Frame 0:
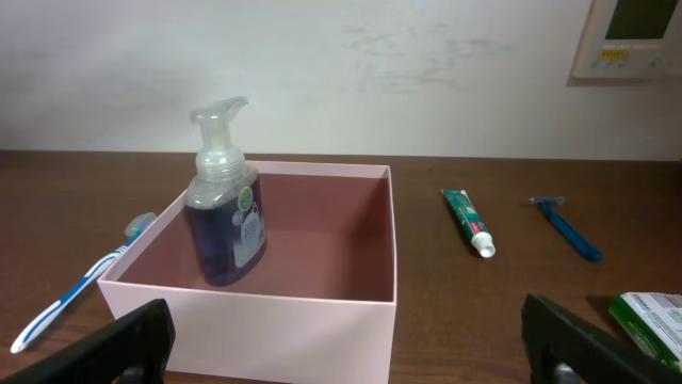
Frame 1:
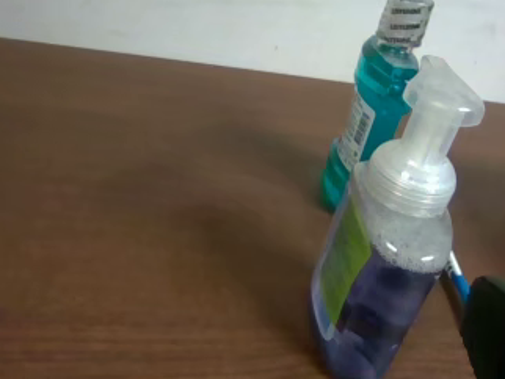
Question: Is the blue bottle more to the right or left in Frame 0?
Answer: left

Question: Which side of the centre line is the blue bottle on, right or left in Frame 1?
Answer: right

